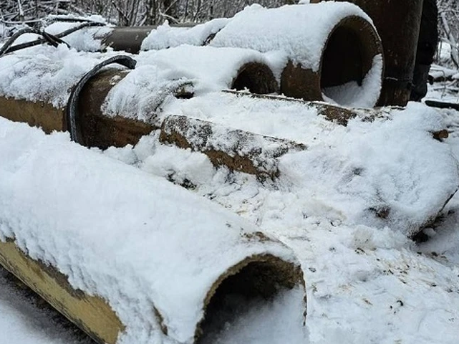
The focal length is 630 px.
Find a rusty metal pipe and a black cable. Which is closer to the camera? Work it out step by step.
Rusty metal pipe: pixel (131, 37), depth ≈ 315.7 cm
Black cable: pixel (78, 92), depth ≈ 189.8 cm
Compare the depths: 189.8 < 315.7
Answer: black cable
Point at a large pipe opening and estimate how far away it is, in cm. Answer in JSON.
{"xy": [243, 292], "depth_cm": 117.6}
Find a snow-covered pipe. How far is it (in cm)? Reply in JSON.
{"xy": [288, 34], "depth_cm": 224.1}
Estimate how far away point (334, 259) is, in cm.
137.9
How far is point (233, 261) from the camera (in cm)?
103.1
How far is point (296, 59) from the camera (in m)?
2.199
